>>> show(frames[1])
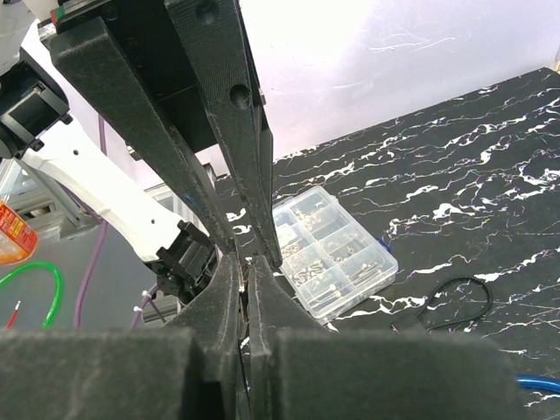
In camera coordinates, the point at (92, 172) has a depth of 42.1 cm.
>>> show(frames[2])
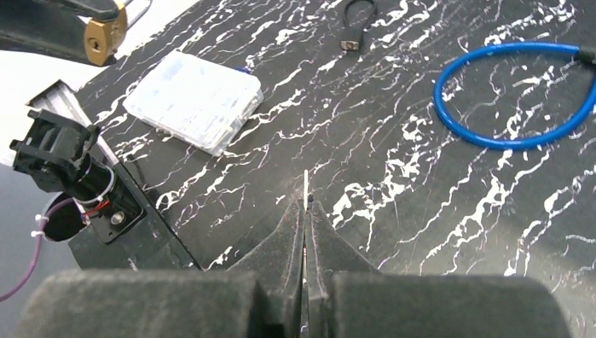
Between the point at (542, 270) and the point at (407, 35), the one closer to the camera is the point at (542, 270).
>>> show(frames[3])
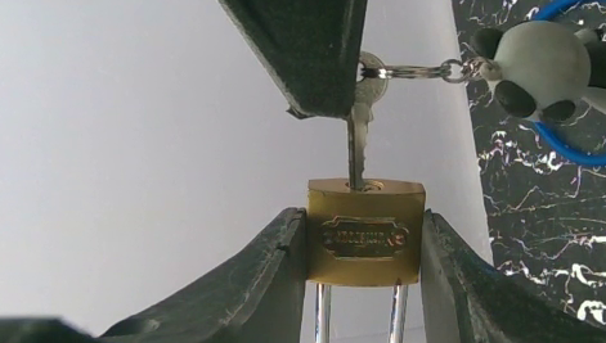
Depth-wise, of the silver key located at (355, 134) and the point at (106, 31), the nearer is the silver key located at (355, 134).
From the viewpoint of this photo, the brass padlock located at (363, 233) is 13.8 cm away.
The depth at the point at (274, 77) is 12.2 cm.
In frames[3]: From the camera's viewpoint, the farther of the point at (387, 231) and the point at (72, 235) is the point at (72, 235).
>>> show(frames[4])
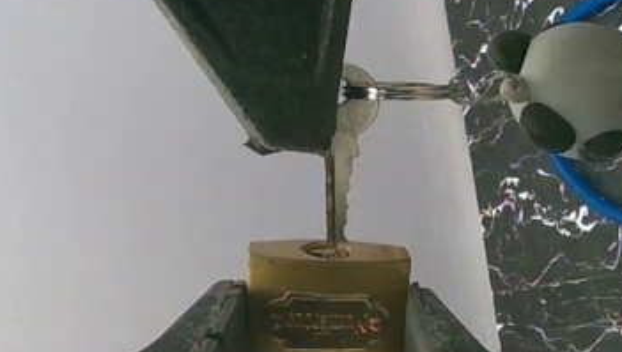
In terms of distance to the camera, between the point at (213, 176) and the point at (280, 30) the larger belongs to the point at (213, 176).
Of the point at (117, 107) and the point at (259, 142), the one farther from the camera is the point at (117, 107).
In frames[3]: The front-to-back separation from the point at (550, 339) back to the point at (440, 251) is 4.4 cm.
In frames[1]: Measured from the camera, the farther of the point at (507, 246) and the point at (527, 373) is the point at (507, 246).
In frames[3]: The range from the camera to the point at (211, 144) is 72.9 cm.
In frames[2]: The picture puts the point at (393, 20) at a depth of 62.0 cm.
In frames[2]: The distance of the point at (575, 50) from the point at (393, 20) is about 27.1 cm.
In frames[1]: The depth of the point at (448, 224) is 58.9 cm.
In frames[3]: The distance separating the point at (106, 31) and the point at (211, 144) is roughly 19.3 cm.
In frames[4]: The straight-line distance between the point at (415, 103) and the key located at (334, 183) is 70.4 cm.
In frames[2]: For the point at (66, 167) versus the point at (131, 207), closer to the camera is the point at (66, 167).
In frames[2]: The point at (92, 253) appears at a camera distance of 52.7 cm.
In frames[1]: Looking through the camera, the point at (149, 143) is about 14.6 cm away.
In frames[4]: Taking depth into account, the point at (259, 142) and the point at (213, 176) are 62.6 cm apart.
